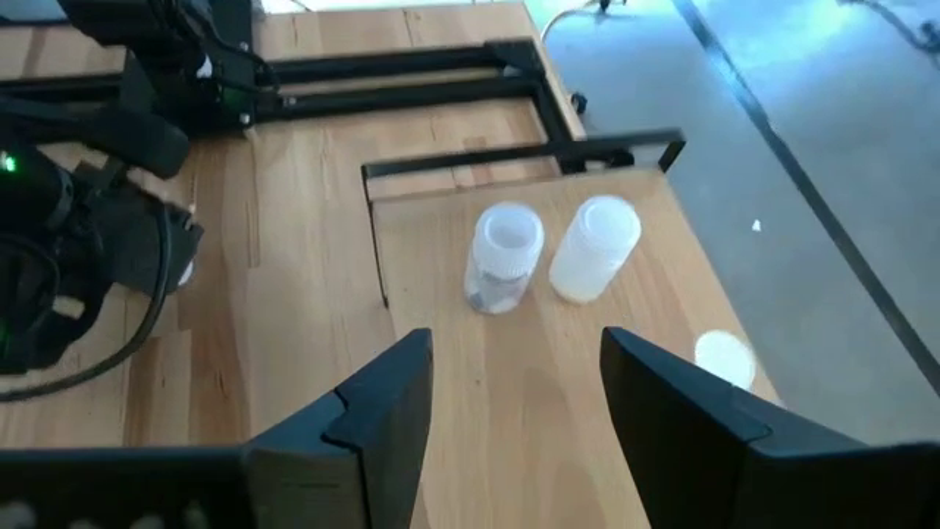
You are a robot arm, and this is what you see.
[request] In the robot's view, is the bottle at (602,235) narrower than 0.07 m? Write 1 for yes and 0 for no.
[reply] 1
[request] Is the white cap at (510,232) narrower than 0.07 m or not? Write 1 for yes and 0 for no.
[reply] 1
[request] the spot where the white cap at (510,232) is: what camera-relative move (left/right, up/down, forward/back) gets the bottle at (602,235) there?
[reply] left 0.045 m, then up 0.001 m, then back 0.006 m
